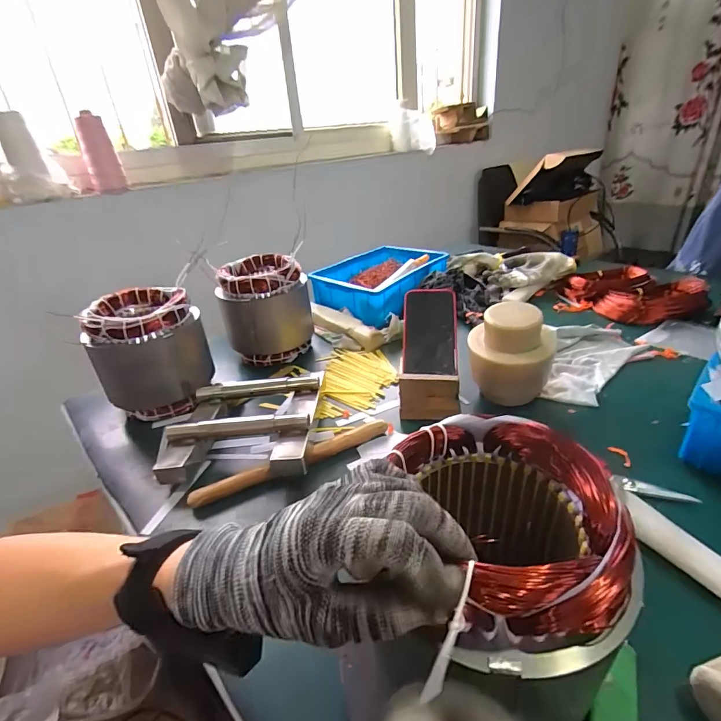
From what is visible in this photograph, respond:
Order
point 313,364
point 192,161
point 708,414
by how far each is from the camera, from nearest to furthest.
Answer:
point 708,414, point 313,364, point 192,161

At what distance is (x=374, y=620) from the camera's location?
0.595ft

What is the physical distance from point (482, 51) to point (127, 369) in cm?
203.1

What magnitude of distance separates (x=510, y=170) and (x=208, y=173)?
4.465ft

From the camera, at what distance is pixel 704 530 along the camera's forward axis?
384 mm

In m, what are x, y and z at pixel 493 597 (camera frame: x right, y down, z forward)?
(0.059, 0.105, 0.178)

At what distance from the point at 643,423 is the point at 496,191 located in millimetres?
1668

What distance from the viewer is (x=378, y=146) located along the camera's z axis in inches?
59.62

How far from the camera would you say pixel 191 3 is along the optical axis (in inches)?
34.29

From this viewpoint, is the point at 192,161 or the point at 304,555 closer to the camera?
the point at 304,555

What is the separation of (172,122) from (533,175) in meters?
1.336

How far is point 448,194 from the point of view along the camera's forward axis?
1.898 m

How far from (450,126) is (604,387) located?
1520 mm

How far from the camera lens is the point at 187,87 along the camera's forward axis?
37.35 inches

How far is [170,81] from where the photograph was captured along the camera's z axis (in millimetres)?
952

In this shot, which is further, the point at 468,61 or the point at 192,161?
the point at 468,61

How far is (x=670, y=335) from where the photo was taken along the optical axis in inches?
27.15

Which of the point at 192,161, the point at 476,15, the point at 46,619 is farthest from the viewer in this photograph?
the point at 476,15

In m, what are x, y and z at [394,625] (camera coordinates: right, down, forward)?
(0.015, 0.118, 0.180)

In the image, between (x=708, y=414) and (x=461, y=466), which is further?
(x=708, y=414)

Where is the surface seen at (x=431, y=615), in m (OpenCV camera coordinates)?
(0.031, 0.113, 0.178)

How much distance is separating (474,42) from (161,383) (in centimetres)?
204.4

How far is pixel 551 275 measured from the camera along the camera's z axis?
34.96 inches
